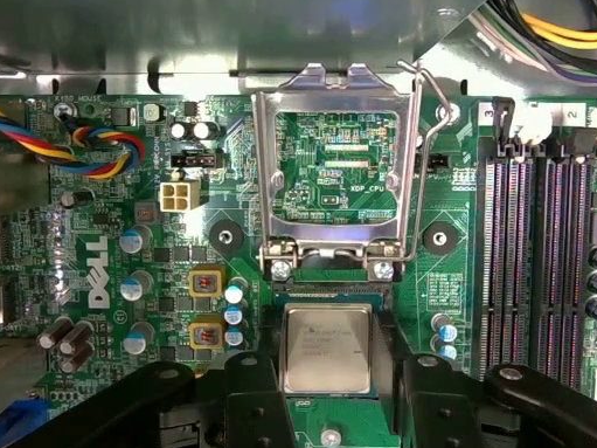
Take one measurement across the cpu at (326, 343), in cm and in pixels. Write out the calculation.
Real size ≈ 3.2 cm
Opposite edges: (326, 303), (326, 394)
Size in pixels = 394 - 303 = 91 px
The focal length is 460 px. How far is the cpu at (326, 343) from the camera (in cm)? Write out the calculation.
Distance from the camera = focal length × real size / size in pixels = 460 × 3.2 / 91 = 16.2 cm
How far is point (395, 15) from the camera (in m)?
0.093
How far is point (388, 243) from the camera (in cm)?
15.7
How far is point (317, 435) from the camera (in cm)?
16.8
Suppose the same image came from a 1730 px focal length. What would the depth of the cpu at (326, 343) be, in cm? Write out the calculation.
Distance from the camera = focal length × real size / size in pixels = 1730 × 3.2 / 91 = 60.8 cm
